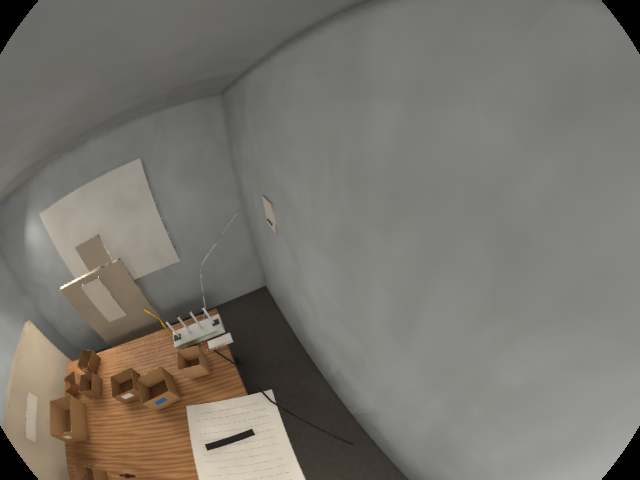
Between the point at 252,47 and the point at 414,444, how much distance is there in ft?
6.270

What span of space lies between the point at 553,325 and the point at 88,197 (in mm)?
2915

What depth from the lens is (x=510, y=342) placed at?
11.13 inches

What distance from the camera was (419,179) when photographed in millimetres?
388

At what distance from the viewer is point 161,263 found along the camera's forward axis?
82.12 inches

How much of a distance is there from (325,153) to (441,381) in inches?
30.16

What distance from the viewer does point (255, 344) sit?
2370 mm

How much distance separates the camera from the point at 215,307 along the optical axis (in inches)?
111.44

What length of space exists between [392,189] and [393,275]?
0.229m

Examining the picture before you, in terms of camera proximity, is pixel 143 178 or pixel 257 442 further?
pixel 143 178

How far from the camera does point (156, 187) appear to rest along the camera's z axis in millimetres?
1770

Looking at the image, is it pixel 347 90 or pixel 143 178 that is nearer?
pixel 347 90

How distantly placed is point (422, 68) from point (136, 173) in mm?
2319

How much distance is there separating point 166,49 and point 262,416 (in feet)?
6.119

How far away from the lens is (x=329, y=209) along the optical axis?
0.741m

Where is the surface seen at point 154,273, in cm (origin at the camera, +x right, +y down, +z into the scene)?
(-197.6, 40.0, 213.3)

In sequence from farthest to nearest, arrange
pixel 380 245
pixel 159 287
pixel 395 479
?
pixel 159 287
pixel 395 479
pixel 380 245

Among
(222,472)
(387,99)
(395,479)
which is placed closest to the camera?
(387,99)

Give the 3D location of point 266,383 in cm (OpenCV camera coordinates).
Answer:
(-56.3, 151.1, 196.7)

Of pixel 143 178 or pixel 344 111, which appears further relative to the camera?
pixel 143 178

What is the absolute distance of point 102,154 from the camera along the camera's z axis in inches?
50.13

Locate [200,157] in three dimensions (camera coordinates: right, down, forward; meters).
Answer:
(-1.190, -0.821, 1.897)

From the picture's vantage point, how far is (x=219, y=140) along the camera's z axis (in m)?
1.919
